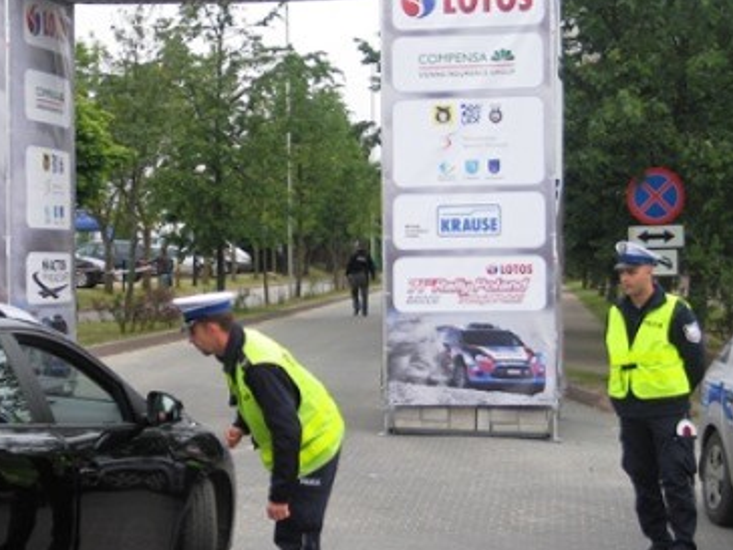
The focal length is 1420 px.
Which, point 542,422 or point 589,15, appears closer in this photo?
point 542,422

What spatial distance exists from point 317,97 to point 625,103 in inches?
812

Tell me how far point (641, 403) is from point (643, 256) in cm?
81

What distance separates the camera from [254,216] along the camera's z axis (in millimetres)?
32622

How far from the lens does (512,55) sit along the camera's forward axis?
44.7 ft

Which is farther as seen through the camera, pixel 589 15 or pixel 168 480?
pixel 589 15

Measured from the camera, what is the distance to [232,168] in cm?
3200

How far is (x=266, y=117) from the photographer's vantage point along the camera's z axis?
33.3 meters

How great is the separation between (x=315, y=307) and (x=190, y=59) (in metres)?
12.7

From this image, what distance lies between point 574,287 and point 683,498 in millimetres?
69624

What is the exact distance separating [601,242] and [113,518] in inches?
689

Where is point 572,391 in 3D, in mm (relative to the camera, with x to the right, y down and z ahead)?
(2532, 1437, 17650)

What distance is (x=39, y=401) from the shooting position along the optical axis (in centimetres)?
600

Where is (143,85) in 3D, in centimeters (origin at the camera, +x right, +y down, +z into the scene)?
(-467, -398, 2956)

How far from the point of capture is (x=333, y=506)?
10.1 m

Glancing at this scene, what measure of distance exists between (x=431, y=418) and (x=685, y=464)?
6659mm

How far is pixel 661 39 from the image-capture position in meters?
20.9

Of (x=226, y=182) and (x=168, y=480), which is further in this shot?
(x=226, y=182)

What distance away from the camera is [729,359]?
9897mm

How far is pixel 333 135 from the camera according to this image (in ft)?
144

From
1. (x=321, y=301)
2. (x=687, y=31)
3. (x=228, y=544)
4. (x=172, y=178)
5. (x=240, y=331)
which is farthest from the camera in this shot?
(x=321, y=301)

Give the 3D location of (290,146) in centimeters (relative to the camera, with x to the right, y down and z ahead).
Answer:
(-194, -331, 3642)

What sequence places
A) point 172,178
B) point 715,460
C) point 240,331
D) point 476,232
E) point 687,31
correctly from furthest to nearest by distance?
point 172,178, point 687,31, point 476,232, point 715,460, point 240,331
